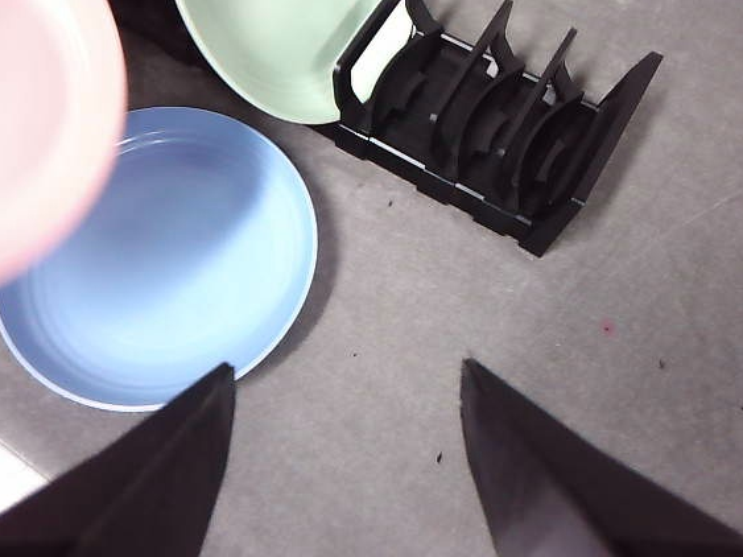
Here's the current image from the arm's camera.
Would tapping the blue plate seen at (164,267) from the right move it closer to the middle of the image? no
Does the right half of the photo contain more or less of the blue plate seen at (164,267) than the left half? less
